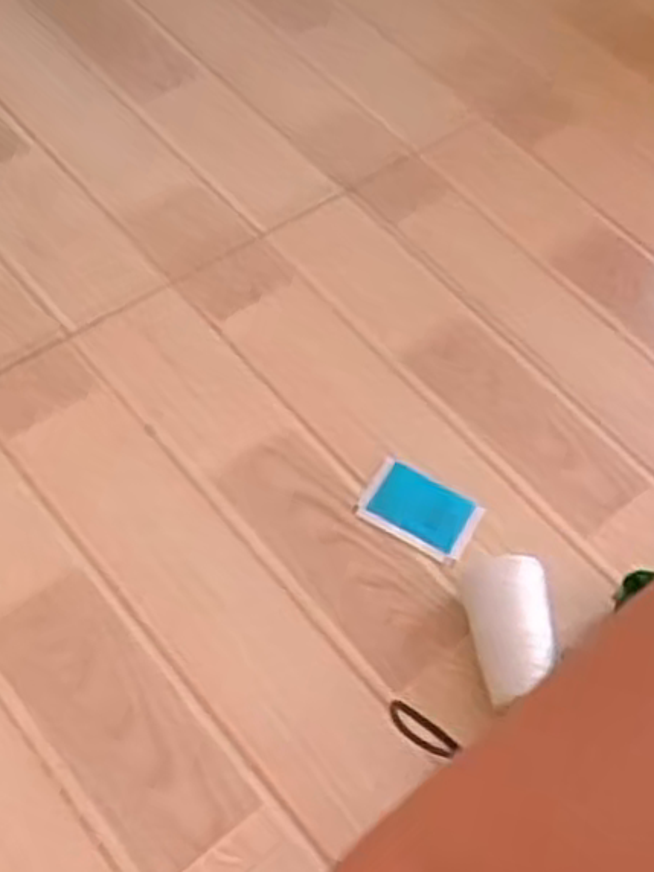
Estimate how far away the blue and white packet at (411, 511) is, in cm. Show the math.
Edge pixels: (370, 482), (470, 539)
Physical size ≈ 8.7 cm
Size in the image = √((470 - 370)² + (539 - 482)²) = 115 px
Focal length ≈ 1040 px
Depth = focal length · physical size / size in the image = 1040 · 8.7 / 115 = 78.7 cm
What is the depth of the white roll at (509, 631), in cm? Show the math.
Edge pixels: (492, 556), (528, 692)
Physical size ≈ 9.8 cm
Size in the image = √((528 - 492)² + (692 - 556)²) = 141 px
Depth = focal length · physical size / size in the image = 1040 · 9.8 / 141 = 72.3 cm
